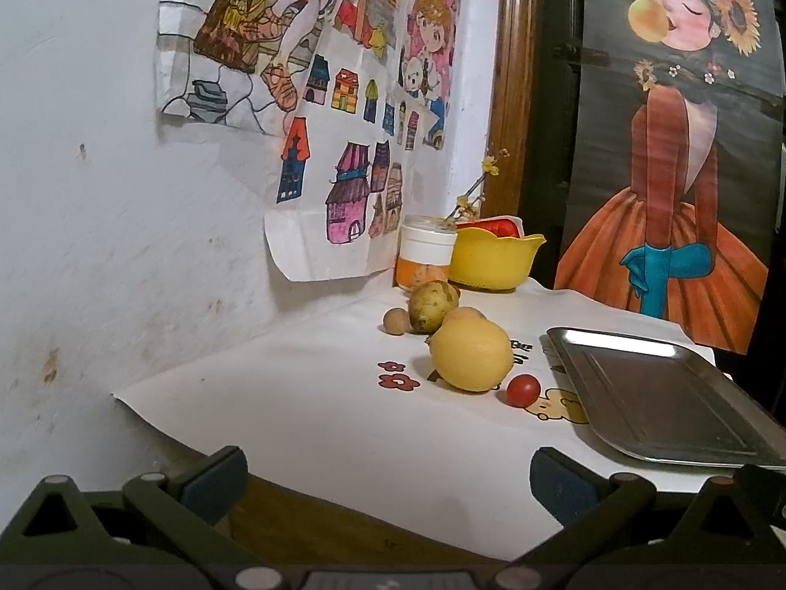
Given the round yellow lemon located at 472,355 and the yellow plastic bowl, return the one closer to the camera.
the round yellow lemon
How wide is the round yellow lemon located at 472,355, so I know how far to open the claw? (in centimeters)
approximately 5.9 centimeters
